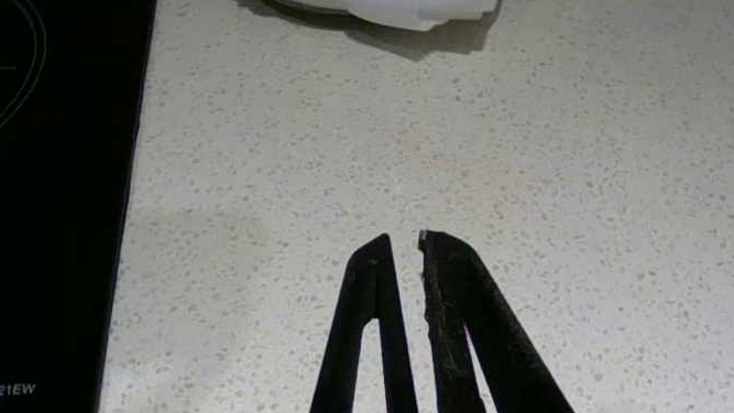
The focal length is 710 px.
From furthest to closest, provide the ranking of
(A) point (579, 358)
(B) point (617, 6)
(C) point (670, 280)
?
(B) point (617, 6) → (C) point (670, 280) → (A) point (579, 358)

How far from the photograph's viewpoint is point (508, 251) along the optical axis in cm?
35.6

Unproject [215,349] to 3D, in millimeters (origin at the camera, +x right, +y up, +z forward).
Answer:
(-71, -67, 324)

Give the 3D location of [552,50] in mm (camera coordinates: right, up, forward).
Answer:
(113, 94, 444)

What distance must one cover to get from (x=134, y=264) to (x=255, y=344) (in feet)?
0.258

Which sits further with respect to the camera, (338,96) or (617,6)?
(617,6)

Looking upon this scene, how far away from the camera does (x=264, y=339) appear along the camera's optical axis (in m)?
0.326

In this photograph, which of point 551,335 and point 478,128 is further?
point 478,128

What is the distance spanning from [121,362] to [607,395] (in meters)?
0.221

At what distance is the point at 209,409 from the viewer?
1.003 feet

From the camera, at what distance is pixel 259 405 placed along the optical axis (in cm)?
30.6

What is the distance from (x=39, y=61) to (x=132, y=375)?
22.6 centimetres

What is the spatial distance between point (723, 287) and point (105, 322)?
29.7cm

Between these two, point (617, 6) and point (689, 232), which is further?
point (617, 6)

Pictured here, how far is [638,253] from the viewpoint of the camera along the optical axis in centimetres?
35.4

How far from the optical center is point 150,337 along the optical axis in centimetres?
32.8

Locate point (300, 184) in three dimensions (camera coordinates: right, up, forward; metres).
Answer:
(-0.036, 0.011, 0.383)

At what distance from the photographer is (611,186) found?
38.0 cm

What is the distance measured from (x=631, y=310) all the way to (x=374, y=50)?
0.718 feet

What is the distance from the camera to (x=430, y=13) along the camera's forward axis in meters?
0.412

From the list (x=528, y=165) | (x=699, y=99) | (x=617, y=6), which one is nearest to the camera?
(x=528, y=165)

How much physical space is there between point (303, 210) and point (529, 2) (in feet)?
0.706

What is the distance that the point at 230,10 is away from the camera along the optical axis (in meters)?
0.469
